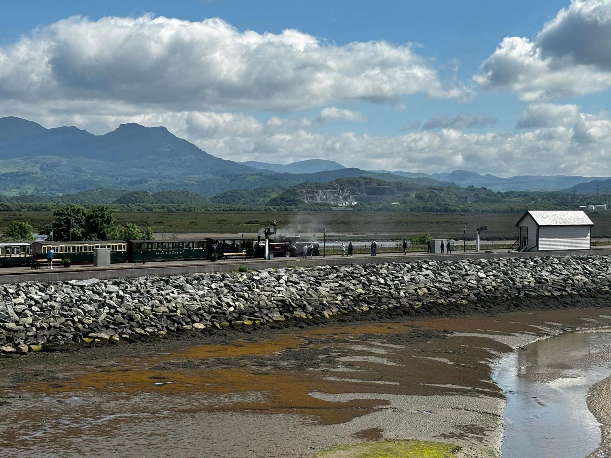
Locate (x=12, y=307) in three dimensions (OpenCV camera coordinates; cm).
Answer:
(-1641, 437, 3700)

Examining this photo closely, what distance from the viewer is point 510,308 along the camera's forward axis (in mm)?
51250

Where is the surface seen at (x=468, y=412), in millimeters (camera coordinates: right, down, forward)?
(6220, 6989, 25219)

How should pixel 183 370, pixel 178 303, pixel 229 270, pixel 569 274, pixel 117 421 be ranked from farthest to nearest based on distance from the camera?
1. pixel 569 274
2. pixel 229 270
3. pixel 178 303
4. pixel 183 370
5. pixel 117 421

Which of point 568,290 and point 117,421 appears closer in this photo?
point 117,421

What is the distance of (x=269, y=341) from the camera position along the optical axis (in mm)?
37469

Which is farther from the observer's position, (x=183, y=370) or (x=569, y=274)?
(x=569, y=274)

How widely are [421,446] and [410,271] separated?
36.5 m

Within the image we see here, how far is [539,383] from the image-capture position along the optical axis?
30.4 m

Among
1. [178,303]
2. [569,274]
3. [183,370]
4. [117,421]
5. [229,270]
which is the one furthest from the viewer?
[569,274]

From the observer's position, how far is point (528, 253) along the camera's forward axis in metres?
68.6

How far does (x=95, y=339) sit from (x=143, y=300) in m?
6.02

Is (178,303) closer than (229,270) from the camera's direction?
Yes

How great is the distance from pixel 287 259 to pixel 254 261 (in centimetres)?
582

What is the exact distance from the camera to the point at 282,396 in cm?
2625

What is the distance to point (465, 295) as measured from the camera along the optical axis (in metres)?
53.8

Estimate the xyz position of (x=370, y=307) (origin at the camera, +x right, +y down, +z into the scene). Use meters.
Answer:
(4.72, 5.70, 47.84)

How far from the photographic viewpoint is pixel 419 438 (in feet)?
72.5

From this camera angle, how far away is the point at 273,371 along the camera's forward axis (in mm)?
30234

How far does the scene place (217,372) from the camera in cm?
2994

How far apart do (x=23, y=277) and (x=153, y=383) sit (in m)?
18.2

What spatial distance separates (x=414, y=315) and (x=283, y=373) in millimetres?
19000

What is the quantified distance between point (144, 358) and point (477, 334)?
20.6m
